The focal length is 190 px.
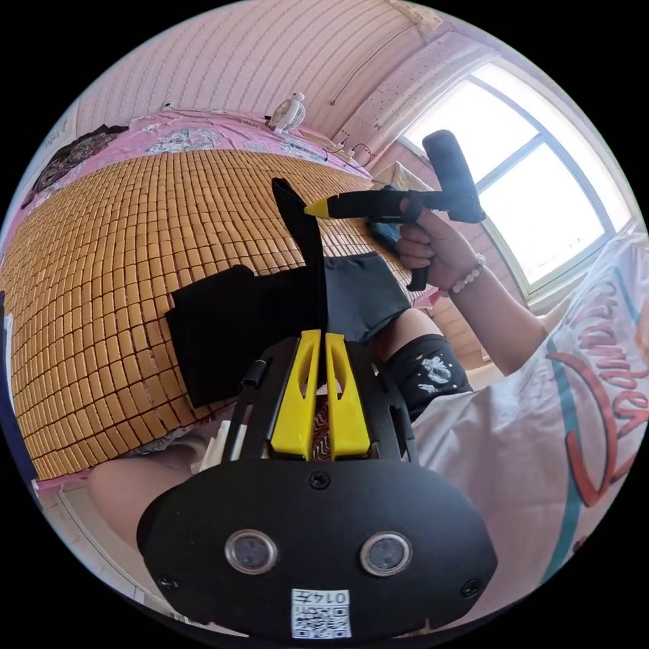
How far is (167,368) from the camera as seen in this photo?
0.669ft

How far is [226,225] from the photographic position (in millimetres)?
342

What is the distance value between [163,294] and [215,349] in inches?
5.18

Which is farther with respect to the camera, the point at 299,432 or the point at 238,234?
the point at 238,234

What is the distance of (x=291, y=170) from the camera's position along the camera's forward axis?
573 mm

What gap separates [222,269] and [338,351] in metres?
0.304

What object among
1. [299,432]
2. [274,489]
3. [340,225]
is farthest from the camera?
[340,225]

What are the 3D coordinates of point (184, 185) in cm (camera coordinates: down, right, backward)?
(-37.4, -36.5, -31.5)

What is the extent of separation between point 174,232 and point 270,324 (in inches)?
11.07

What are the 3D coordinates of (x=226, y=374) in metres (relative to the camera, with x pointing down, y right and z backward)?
(0.060, -0.142, -0.243)

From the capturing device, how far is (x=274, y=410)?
71 millimetres

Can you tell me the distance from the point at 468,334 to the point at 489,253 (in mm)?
731

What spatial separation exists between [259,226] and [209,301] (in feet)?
0.785

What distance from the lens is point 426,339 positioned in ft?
1.310

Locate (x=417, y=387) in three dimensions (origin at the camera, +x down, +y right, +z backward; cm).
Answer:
(10.1, 16.4, -31.6)

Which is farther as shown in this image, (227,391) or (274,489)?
(227,391)

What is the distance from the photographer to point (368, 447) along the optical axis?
6.0 centimetres

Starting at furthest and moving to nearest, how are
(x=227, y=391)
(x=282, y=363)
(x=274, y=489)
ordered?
(x=227, y=391)
(x=282, y=363)
(x=274, y=489)

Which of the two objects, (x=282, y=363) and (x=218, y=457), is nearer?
(x=218, y=457)

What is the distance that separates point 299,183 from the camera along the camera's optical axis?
55.8 centimetres

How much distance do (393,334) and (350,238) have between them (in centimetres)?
32.4

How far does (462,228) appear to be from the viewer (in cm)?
117.8

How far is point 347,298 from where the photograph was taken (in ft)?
1.354
